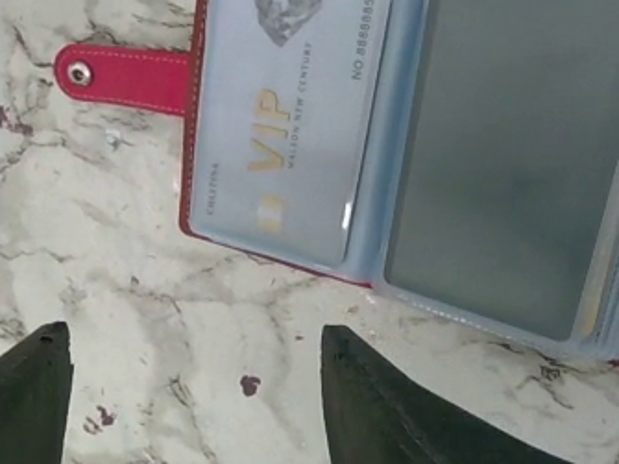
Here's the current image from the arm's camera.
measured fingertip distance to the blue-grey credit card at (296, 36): 10.8 centimetres.
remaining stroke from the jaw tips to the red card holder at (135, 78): 13.0 centimetres.
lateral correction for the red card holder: Left.
